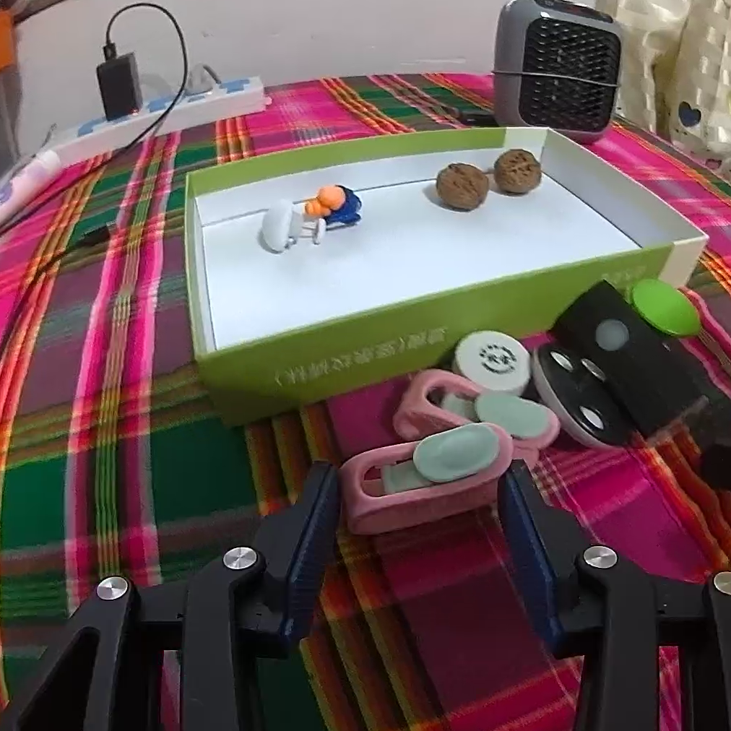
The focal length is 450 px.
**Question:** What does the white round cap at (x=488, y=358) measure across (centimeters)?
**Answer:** Something like 2.6 centimeters.

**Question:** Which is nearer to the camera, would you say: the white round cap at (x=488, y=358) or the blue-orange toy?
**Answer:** The white round cap is the nearer one.

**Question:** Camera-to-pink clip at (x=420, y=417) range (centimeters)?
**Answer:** It's about 13.3 centimeters away.

